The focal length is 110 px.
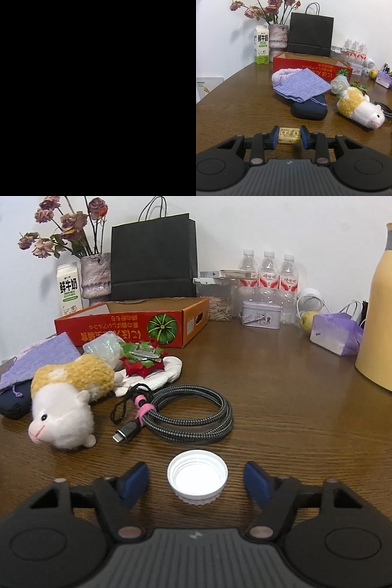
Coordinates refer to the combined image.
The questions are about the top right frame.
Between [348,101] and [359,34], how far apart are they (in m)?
0.727

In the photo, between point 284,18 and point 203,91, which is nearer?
point 284,18

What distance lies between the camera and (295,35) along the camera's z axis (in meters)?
0.581

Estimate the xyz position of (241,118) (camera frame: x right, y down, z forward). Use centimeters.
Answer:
(-10.7, 4.1, 20.8)

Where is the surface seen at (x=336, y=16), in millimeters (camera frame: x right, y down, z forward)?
(294, -558, 582)

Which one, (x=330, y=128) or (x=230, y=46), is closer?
(x=330, y=128)

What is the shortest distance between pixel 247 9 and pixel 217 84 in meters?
0.728

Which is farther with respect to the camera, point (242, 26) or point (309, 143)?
point (242, 26)

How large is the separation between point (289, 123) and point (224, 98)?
0.197 meters

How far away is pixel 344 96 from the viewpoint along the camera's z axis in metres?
0.223

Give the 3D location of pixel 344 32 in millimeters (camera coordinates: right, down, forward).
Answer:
(357, -462, 632)

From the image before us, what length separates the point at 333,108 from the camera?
0.266 m

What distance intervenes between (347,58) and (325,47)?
7.62 inches

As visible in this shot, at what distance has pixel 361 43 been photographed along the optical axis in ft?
2.128

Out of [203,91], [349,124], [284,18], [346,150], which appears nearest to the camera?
[346,150]

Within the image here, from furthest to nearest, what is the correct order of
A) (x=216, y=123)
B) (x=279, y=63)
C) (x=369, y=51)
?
(x=369, y=51) > (x=279, y=63) > (x=216, y=123)

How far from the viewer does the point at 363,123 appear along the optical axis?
195 millimetres

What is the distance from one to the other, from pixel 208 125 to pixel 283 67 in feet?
1.123

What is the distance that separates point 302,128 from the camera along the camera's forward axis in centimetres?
13.1

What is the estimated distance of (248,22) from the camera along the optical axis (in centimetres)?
62.5

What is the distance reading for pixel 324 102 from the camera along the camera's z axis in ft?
0.781

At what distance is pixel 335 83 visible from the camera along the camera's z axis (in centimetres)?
30.6

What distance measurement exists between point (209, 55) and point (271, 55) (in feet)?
2.026
